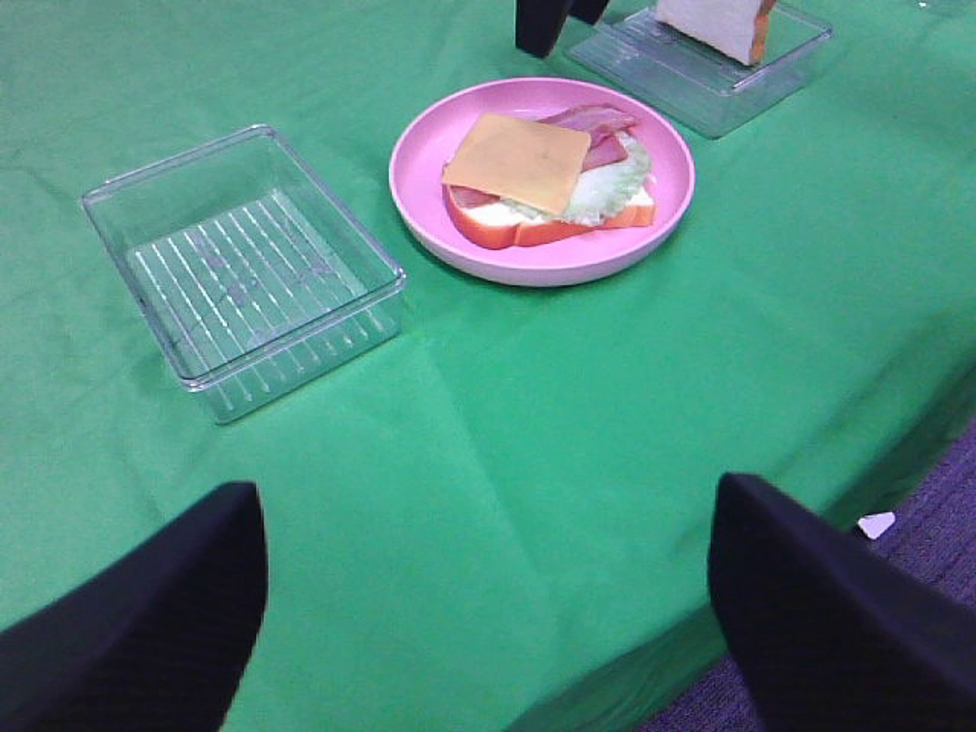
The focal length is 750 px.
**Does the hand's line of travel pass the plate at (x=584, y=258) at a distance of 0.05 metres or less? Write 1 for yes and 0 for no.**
0

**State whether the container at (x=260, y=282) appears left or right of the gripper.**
left

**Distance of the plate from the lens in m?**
0.496 metres

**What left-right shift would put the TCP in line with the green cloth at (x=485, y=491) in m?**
right 0.004 metres

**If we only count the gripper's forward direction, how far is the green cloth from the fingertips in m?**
0.239 metres

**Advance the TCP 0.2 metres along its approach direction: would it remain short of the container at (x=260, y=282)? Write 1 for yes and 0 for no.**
1

